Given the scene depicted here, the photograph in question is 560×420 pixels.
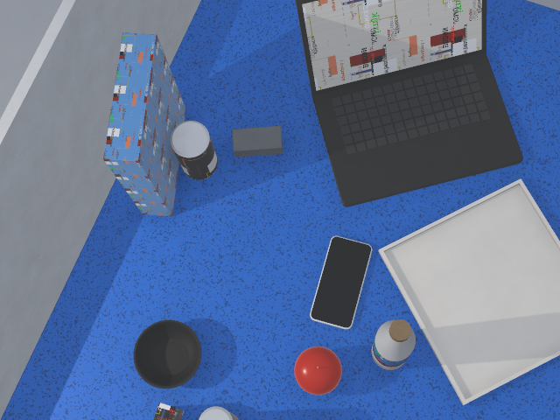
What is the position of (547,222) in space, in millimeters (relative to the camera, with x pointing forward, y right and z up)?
(1475, 456, -22)

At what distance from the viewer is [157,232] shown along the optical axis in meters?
1.520

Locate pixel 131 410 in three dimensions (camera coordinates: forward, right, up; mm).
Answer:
(1432, -246, -332)

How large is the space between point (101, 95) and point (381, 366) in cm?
73.7

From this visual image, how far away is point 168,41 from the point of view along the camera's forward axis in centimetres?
189.7

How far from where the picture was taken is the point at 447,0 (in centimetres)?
148.0

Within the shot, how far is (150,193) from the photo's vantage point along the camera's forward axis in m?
1.406

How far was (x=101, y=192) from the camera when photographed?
1.838 meters

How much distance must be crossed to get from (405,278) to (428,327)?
0.091 m

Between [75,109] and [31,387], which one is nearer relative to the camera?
[31,387]

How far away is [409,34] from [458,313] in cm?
49.0

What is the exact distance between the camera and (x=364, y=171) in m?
1.520

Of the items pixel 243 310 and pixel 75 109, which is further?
pixel 75 109

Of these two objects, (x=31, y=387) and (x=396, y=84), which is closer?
(x=31, y=387)

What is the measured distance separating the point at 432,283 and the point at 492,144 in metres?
0.270

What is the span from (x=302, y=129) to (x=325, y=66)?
0.120 metres

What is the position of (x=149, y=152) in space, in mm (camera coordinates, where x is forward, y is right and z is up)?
(1318, -199, 87)

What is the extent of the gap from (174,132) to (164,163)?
0.054 metres

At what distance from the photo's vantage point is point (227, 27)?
1.630 m

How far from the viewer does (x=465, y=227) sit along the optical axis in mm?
1489

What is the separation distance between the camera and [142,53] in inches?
51.44
